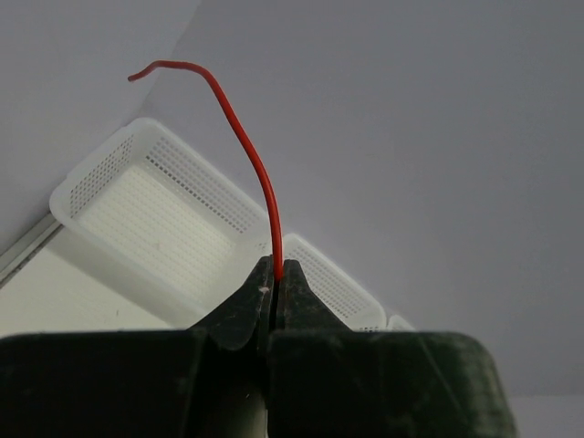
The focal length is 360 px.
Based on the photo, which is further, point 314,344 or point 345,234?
point 345,234

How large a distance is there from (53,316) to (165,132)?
1.156 feet

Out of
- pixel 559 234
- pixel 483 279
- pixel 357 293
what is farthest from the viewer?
pixel 357 293

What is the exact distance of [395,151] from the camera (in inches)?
23.03

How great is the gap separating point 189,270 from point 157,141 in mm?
251

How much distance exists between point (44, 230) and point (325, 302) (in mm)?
607

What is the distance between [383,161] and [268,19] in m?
0.280

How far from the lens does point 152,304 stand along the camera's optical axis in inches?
24.48

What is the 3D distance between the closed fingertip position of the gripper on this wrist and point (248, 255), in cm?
59.8

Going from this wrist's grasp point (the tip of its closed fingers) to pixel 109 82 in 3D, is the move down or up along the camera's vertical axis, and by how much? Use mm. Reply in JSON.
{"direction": "up", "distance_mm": 184}

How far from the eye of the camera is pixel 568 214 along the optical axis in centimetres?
57.9

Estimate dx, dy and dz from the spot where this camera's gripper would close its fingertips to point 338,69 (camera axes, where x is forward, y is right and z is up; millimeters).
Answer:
(365, 70, 239)

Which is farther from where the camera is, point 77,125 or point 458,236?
point 458,236

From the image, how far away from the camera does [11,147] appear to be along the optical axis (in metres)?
0.325

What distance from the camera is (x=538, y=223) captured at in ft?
1.985

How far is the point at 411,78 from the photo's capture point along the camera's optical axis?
0.497 meters

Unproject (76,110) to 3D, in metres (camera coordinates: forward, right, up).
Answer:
(0.394, -0.244, 0.126)

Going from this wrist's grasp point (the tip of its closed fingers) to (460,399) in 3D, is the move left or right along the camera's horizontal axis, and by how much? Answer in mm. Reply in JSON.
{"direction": "right", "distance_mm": 20}

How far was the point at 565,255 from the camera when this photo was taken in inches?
24.98

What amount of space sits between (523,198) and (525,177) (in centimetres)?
4.3

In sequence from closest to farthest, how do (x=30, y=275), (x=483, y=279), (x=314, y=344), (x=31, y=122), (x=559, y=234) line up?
(x=314, y=344)
(x=31, y=122)
(x=30, y=275)
(x=559, y=234)
(x=483, y=279)

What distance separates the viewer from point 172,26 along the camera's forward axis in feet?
1.547

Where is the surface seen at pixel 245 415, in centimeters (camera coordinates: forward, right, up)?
(6.3, -0.9, -3.4)

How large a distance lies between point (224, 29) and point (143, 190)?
337 mm

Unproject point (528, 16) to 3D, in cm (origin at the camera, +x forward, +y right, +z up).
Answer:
(41.8, 27.7, 24.5)

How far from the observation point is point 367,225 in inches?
28.27

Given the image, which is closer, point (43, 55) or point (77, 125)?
point (43, 55)
